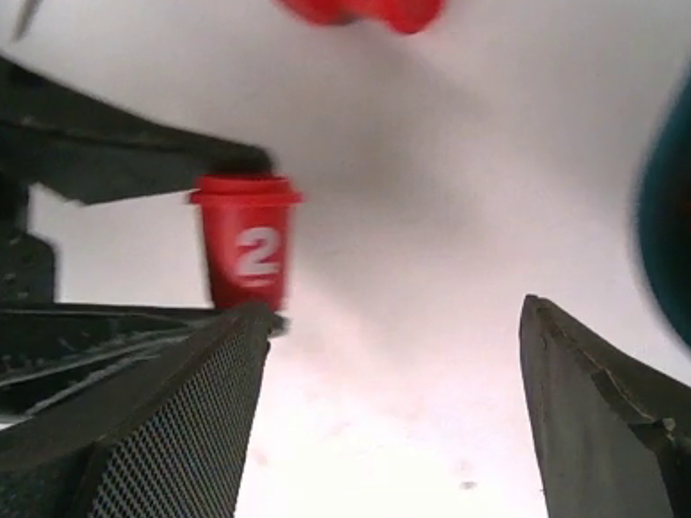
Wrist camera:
true distance the point at (353,420) to the point at (387,34)	167 millimeters
the point at (191,104) observed depth	358 millimeters
depth at the point at (517,348)	260 millimeters
deeper object, the point at (300,109) vs the point at (658,287)	The point at (300,109)
camera-to-point at (405,175) distance	292 millimeters
the point at (353,420) distance from lens	291 millimeters
depth at the point at (387,34)	305 millimeters
